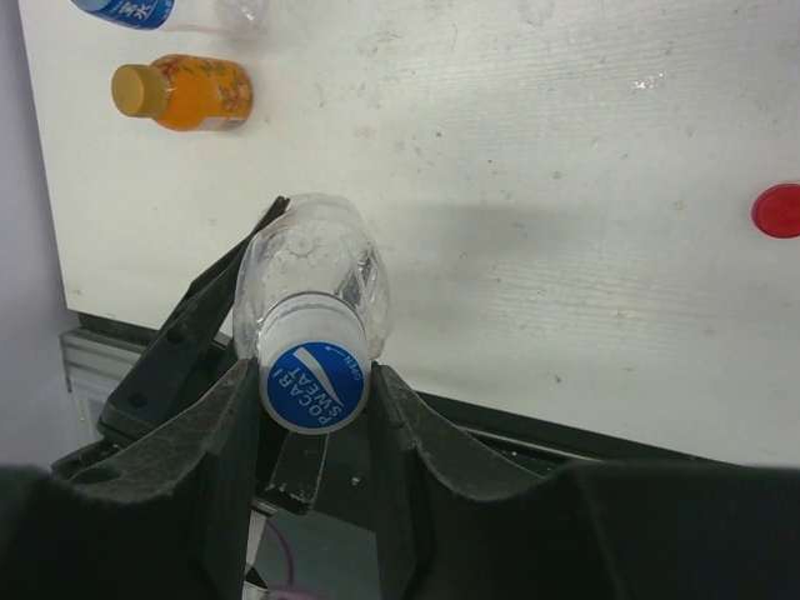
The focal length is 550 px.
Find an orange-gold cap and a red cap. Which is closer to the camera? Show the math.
Orange-gold cap: at (138, 84), depth ≈ 41.6 cm
Red cap: at (789, 209), depth ≈ 31.7 cm
Depths: 31.7 < 41.6
Closer to the camera: red cap
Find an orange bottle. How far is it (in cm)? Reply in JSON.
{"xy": [185, 90], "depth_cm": 44.2}
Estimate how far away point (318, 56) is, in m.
0.460
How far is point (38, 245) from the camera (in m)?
0.727
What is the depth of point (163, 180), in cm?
59.3
